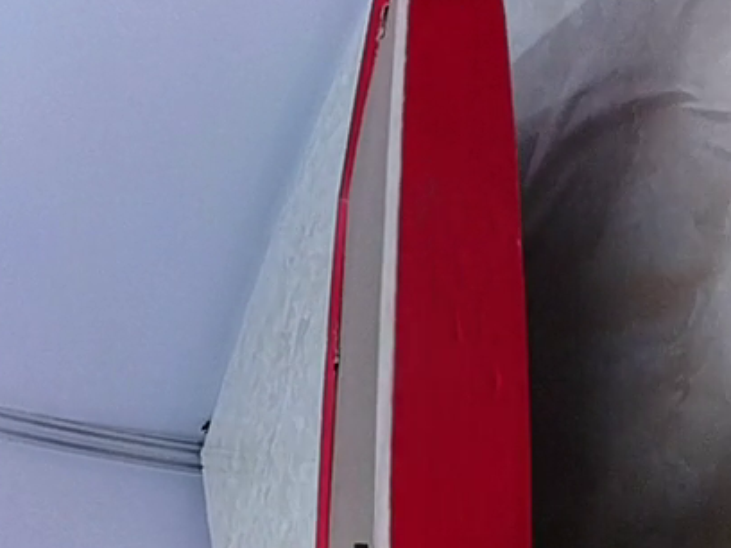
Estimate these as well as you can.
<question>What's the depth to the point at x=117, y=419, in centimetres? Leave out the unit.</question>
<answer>80.8</answer>
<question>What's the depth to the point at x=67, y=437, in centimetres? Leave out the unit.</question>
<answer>77.6</answer>
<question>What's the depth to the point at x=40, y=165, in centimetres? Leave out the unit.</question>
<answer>63.0</answer>
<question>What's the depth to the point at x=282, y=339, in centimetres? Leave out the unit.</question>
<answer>58.8</answer>
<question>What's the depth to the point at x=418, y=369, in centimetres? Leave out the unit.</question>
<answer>7.9</answer>
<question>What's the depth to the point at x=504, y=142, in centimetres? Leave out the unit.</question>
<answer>9.0</answer>
